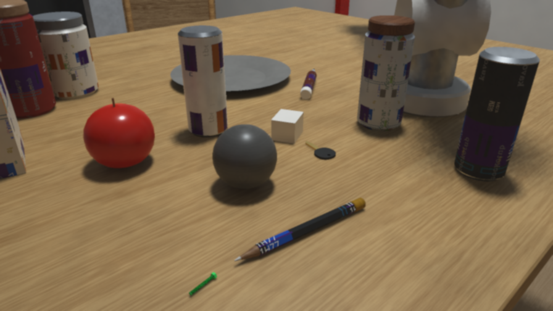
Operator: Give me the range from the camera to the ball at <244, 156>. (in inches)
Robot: The depth of the ball at <244, 156> is 15.6 inches.
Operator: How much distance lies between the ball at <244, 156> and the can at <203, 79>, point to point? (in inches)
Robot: From the ball at <244, 156> to the can at <203, 79> it is 6.1 inches.
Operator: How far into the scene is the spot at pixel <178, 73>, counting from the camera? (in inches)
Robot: From the lens, the spot at pixel <178, 73> is about 29.3 inches away.
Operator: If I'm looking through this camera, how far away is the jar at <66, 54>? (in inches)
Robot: The distance between the lens and the jar at <66, 54> is 25.0 inches.
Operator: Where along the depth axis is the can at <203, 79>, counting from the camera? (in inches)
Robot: The distance from the camera to the can at <203, 79> is 19.9 inches.
